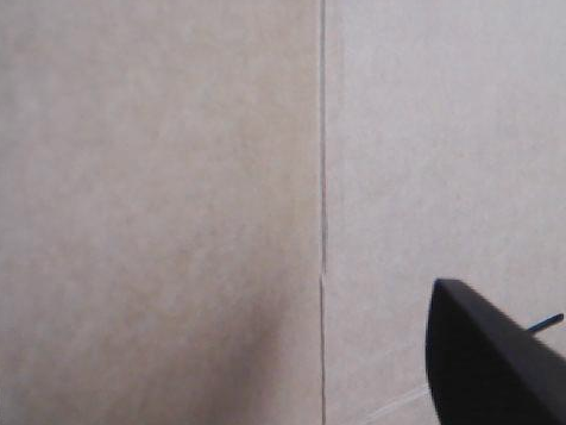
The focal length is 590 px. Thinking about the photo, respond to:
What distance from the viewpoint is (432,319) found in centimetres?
11.9

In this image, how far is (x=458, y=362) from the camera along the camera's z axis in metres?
0.105

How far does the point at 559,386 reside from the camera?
82 millimetres

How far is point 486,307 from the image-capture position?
105 millimetres

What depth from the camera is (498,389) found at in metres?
0.090

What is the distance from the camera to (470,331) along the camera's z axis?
9.9 centimetres

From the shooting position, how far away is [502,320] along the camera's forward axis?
10.1cm
